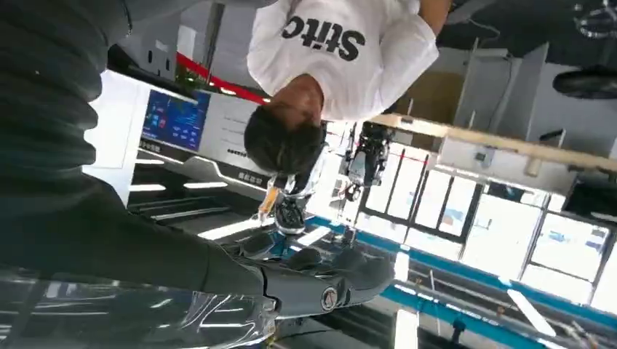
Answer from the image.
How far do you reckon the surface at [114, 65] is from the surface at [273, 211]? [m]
1.32 m
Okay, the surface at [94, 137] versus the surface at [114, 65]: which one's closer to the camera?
The surface at [114, 65]
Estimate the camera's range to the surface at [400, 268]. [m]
4.98 m
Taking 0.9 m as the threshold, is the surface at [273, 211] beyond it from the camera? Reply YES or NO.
YES
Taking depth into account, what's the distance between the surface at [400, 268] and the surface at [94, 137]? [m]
4.47 m
